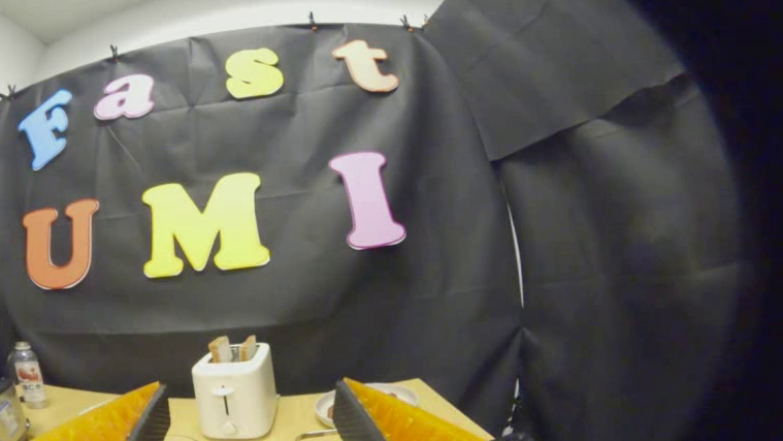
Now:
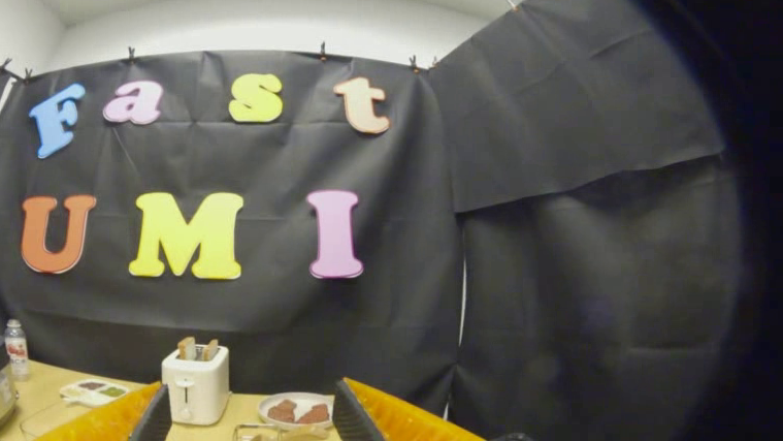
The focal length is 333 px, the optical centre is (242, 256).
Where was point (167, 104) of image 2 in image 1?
[160, 94]
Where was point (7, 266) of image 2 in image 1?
[14, 289]
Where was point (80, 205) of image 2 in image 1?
[83, 210]
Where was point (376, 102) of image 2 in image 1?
[379, 62]
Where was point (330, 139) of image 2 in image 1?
[341, 103]
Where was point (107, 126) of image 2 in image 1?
[101, 125]
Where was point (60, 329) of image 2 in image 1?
[79, 349]
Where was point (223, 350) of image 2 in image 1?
[263, 347]
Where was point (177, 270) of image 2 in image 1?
[198, 264]
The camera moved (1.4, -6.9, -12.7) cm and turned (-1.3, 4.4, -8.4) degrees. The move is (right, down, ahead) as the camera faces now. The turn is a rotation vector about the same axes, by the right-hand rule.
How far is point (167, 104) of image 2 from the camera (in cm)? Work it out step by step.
In image 1: (160, 94)
Lens distortion: too large to triangulate
Depth by eye ~ 111.2 cm
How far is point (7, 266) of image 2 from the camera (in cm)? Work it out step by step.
In image 1: (14, 289)
Lens distortion: too large to triangulate
Depth by eye ~ 103.7 cm
